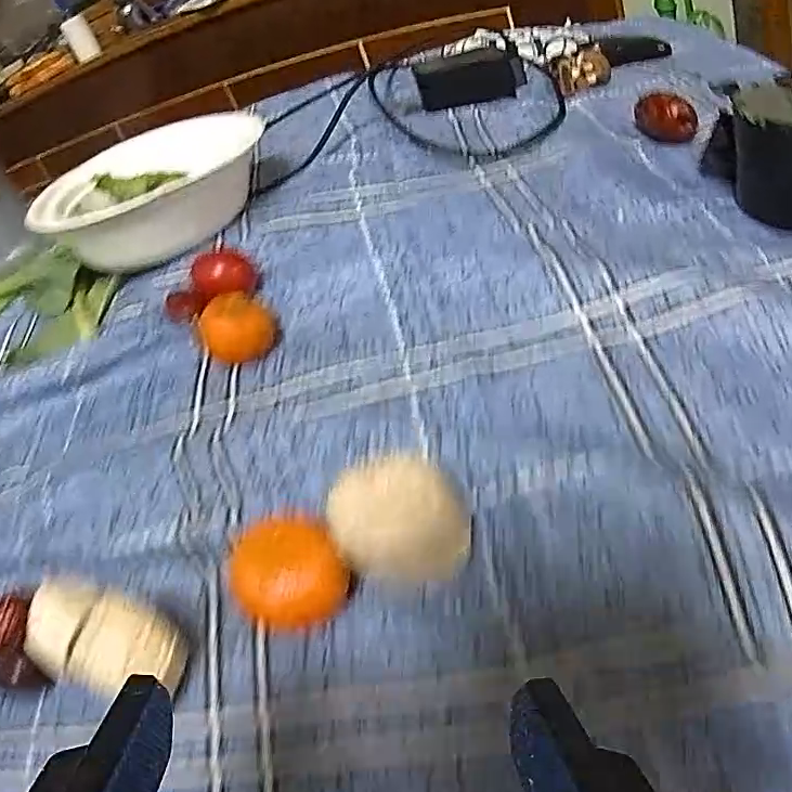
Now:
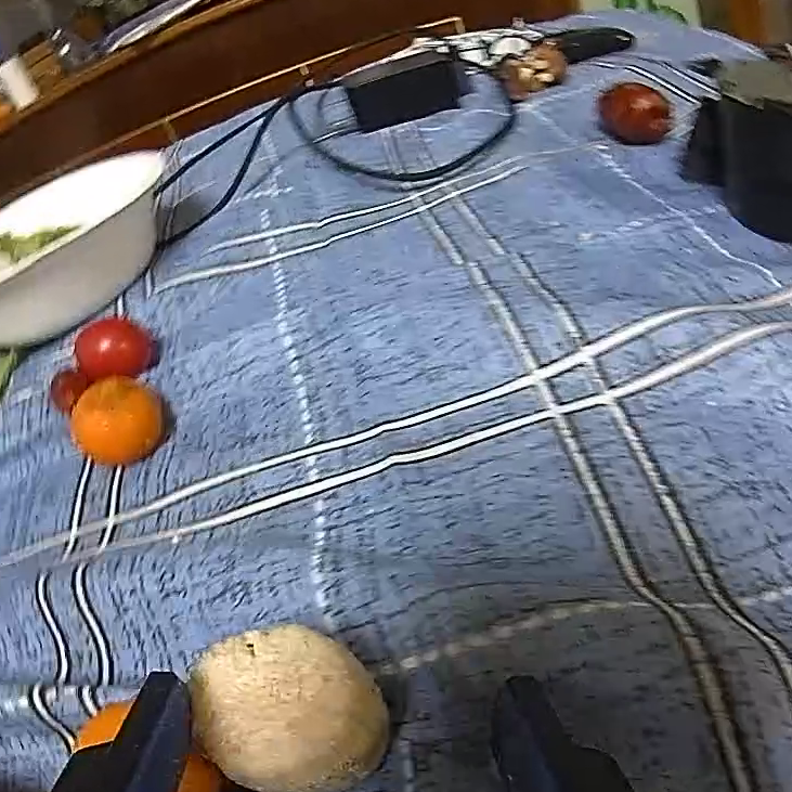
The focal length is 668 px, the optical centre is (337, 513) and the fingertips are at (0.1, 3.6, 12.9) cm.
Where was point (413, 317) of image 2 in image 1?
[483, 263]
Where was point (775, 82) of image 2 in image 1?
[777, 106]
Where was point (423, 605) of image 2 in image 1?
[498, 458]
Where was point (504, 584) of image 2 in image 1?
[557, 449]
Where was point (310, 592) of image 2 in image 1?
[411, 447]
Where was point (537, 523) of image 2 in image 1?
[580, 411]
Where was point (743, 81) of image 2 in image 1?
[752, 103]
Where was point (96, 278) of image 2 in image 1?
[199, 218]
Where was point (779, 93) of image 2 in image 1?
[778, 115]
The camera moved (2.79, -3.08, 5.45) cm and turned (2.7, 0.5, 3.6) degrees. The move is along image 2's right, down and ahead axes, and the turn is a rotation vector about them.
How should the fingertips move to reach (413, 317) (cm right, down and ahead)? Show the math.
Match in image 1: (483, 263)
Lens distortion: too large to triangulate
Depth by eye ≈ 21.7 cm
Right of the camera ≈ 2.5 cm
Down from the camera ≈ -6.6 cm
From the fingertips = (right, down, depth) - fingertips = (2.5, -6.6, 21.7) - (0.1, 3.6, 12.9) = (2.4, -10.2, 8.8) cm
Between the fingers? no
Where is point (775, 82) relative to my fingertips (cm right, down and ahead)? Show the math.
Match in image 1: (777, 106)
Lens distortion: too large to triangulate
Depth by eye ≈ 15.2 cm
Right of the camera ≈ 14.7 cm
Down from the camera ≈ -14.5 cm
From the fingertips = (right, down, depth) - fingertips = (14.7, -14.5, 15.2) - (0.1, 3.6, 12.9) = (14.6, -18.1, 2.3) cm
Between the fingers? no
